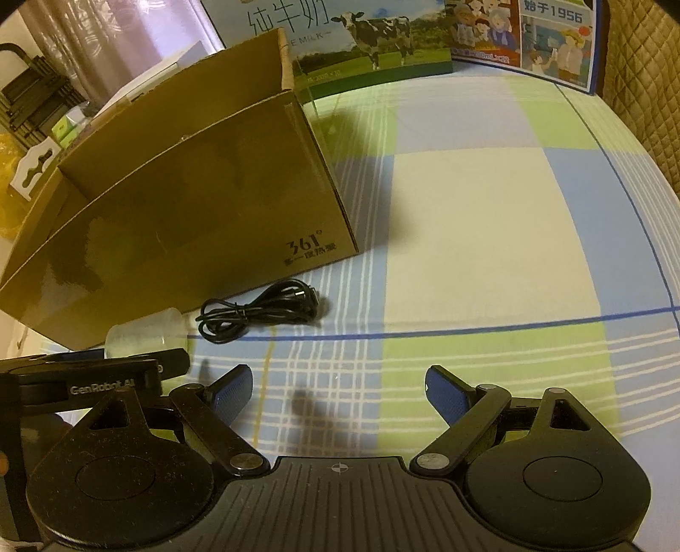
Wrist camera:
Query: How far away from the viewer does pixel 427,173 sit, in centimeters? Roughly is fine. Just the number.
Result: 25
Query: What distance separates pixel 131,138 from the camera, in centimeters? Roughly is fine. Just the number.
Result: 28
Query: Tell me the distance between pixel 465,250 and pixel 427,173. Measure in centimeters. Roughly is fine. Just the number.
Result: 9
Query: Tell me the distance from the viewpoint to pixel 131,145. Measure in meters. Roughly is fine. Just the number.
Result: 0.29
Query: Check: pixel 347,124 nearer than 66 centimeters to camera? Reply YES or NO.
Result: YES
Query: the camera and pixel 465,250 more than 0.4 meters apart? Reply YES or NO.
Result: NO
